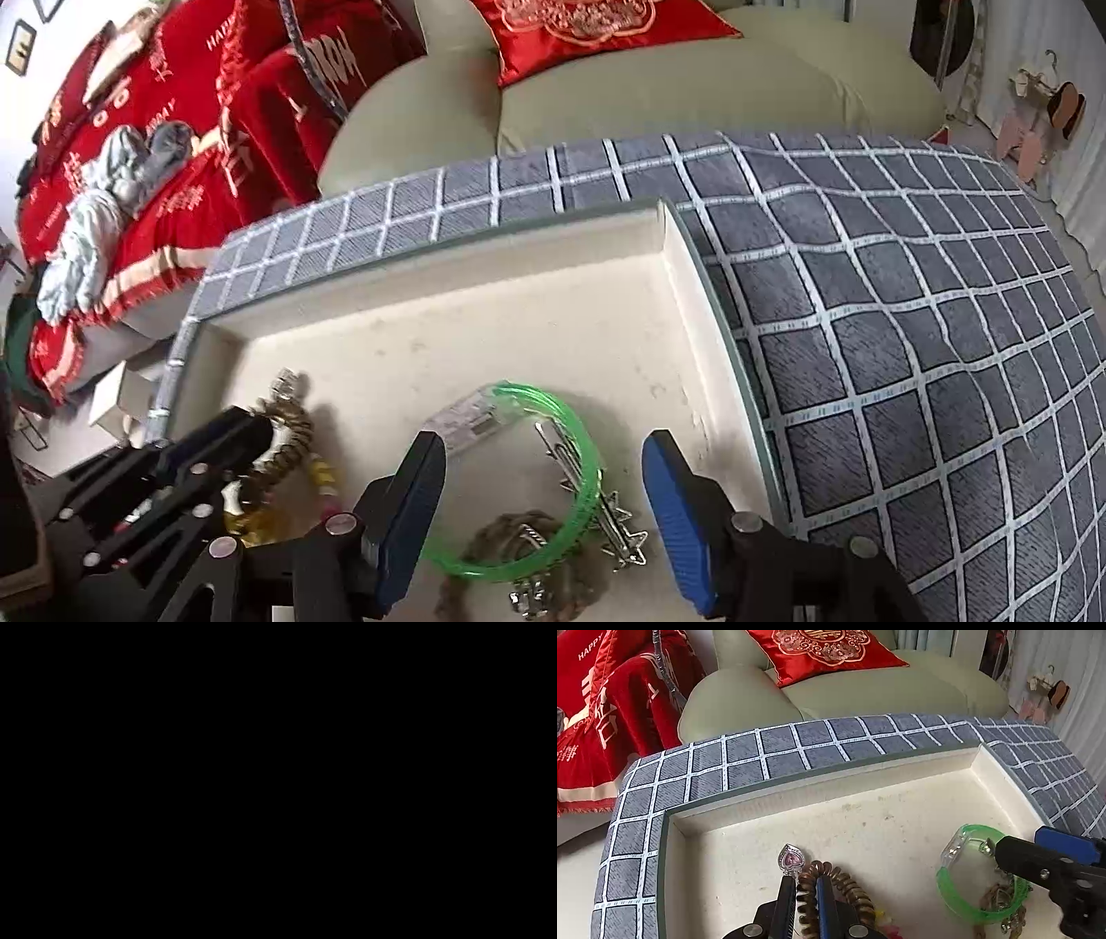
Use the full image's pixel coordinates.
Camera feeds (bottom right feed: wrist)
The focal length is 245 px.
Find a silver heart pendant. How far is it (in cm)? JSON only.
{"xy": [791, 861], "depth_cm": 15.6}
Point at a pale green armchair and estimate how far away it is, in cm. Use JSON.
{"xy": [844, 688], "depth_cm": 53.0}
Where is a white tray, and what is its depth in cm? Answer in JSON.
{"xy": [844, 807], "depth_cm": 18.8}
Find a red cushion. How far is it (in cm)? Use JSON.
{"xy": [820, 639], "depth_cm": 58.3}
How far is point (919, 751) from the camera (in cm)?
18.4
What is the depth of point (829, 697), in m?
0.51
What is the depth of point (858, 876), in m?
0.15
